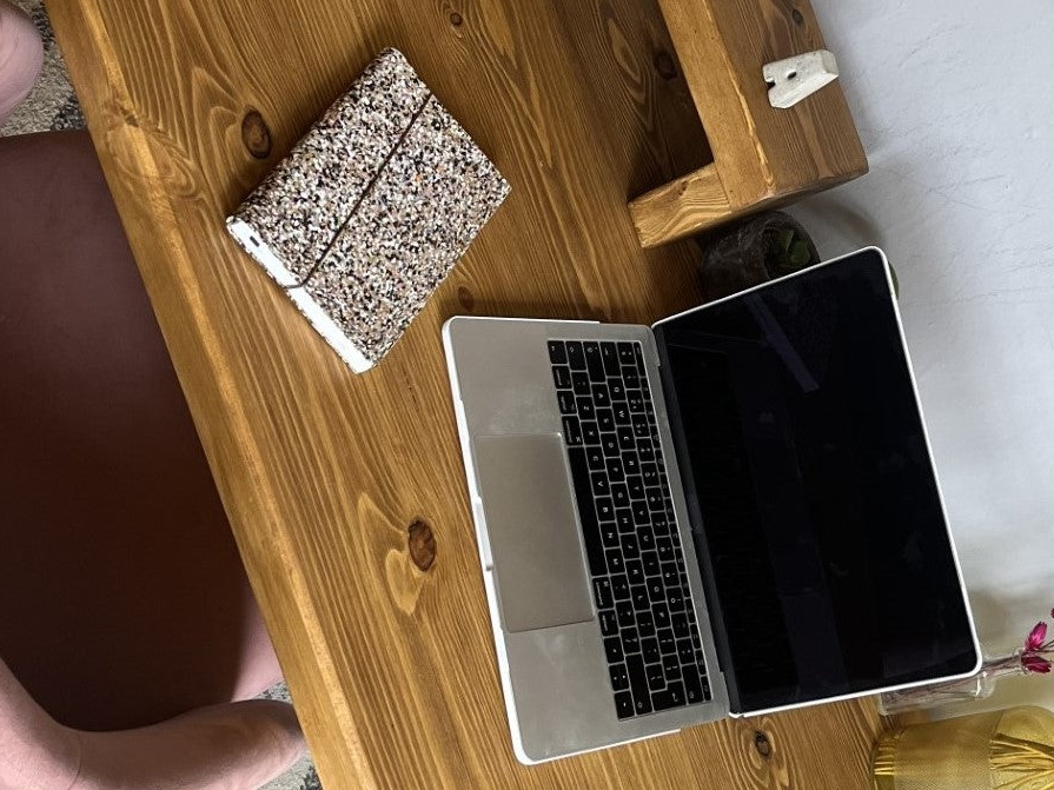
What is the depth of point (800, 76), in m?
1.123
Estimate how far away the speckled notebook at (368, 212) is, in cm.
97.1
